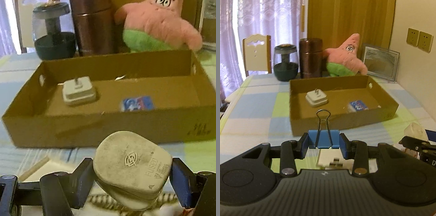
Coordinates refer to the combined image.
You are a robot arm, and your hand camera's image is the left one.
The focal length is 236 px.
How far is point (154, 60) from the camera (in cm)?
49.8
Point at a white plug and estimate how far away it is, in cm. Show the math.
Position in the image: (131, 169)
Endpoints: (95, 151), (162, 188)
Size in pixels = √((162 − 95)² + (188 − 151)²) = 77 px
True size ≈ 4.3 cm
Depth = focal length × true size ÷ size in pixels = 236 × 4.3 ÷ 77 = 13.2 cm
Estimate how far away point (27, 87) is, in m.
0.414
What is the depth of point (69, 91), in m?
0.445
